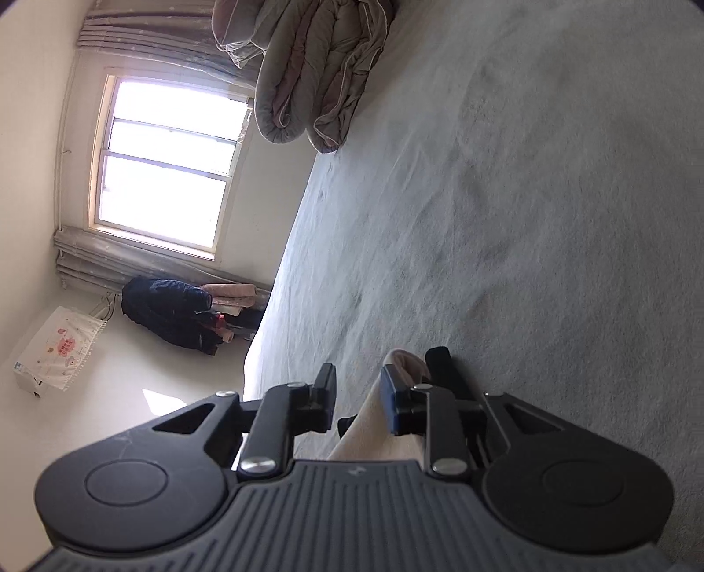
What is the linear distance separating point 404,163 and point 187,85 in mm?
2342

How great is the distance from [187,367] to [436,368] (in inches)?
104.01

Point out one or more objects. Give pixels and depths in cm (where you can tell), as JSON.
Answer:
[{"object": "white box", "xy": [58, 351]}, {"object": "dark jacket", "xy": [172, 308], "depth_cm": 228.3}, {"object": "dark garment", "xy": [444, 369], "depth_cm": 18.2}, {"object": "cream garment", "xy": [378, 422]}]

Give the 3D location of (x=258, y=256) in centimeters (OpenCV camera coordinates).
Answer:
(-78.5, -28.9, 260.1)

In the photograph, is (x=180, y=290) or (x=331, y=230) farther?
(x=180, y=290)

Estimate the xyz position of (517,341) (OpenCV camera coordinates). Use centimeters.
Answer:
(8.3, 2.5, 15.1)

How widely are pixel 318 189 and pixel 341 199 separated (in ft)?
1.221

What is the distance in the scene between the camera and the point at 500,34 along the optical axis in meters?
0.191

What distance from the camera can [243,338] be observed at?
2.787m

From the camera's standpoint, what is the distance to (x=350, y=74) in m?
0.673

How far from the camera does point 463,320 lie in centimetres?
19.8

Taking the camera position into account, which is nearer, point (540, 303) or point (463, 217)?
point (540, 303)

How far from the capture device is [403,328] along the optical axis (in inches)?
10.74

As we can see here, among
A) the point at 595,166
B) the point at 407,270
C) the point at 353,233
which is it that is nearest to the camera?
the point at 595,166

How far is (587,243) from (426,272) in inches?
5.74

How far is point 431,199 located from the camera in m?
0.274

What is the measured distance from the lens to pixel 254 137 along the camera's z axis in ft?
6.921

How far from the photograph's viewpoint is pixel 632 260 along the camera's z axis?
94 millimetres
